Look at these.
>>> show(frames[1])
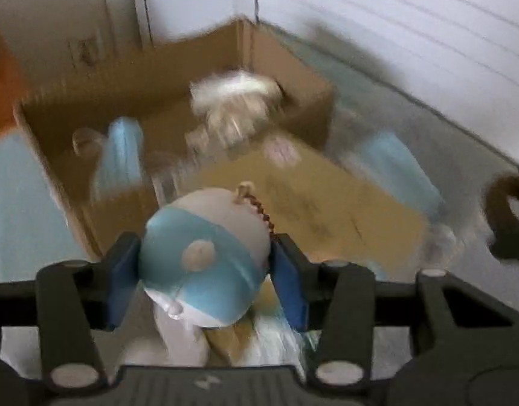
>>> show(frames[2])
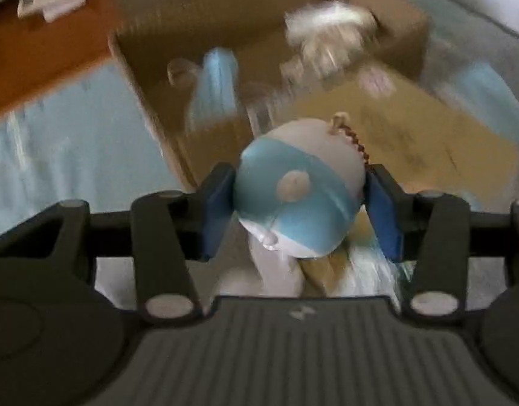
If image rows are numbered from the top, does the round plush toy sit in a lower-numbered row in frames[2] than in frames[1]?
yes
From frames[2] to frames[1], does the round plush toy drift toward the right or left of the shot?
left
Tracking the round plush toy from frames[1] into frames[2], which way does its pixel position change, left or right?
right
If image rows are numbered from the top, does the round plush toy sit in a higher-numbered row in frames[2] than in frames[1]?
no
